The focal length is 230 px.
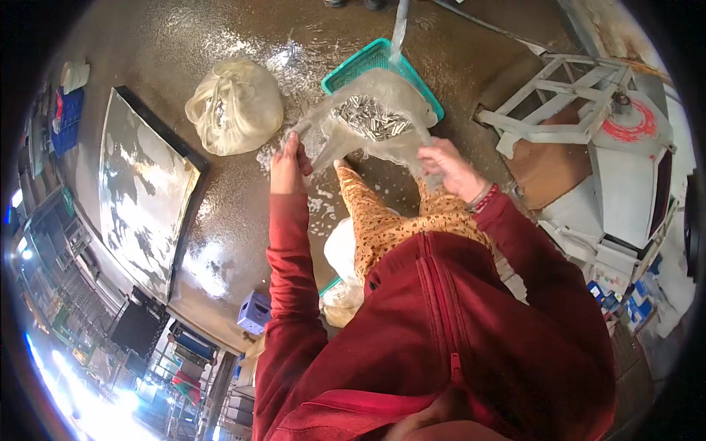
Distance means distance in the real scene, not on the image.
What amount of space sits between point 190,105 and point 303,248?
3.860 ft

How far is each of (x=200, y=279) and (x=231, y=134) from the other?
1.597 m

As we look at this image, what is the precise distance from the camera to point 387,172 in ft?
3.885

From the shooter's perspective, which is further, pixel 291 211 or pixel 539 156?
pixel 539 156

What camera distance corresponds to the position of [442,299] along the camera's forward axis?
0.654 ft

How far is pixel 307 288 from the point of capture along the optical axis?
34.7 centimetres

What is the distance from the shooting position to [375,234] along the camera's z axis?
23.01 inches

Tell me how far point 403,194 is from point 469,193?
0.965 m

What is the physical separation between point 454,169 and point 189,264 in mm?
2315

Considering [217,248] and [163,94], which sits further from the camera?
[217,248]

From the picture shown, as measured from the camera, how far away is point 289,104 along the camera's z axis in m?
1.004

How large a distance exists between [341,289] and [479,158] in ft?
3.860

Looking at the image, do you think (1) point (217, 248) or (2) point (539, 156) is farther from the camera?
(1) point (217, 248)

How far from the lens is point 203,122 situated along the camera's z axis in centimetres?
91.4

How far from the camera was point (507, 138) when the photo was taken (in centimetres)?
74.7

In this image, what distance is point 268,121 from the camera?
3.210ft

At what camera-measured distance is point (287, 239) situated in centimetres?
31.6

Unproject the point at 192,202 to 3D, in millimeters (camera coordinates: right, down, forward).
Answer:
(-1216, -160, 1333)

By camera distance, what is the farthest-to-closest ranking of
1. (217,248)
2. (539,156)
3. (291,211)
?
(217,248)
(539,156)
(291,211)

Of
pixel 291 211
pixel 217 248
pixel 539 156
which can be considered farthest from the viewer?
pixel 217 248

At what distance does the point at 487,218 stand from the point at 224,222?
5.191ft

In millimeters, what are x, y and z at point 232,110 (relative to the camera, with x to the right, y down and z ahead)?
(-593, -542, 849)

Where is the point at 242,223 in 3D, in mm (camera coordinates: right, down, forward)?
(-780, -9, 1390)
